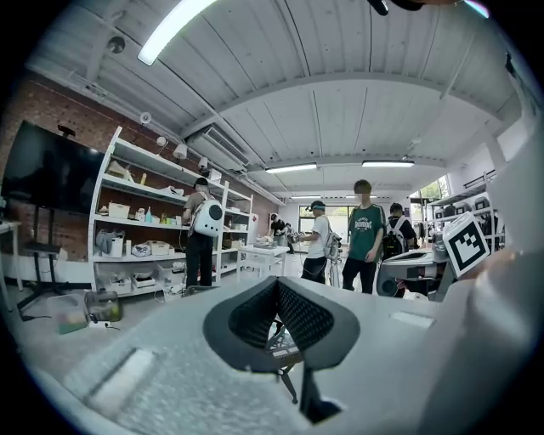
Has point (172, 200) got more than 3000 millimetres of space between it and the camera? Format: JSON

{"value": false}

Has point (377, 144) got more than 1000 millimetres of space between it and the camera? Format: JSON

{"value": true}

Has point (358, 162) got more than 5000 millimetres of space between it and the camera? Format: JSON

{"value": false}

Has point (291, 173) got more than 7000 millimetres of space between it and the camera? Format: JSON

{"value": false}

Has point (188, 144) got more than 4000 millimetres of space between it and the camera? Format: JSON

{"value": false}

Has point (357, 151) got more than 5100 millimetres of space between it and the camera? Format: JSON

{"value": false}

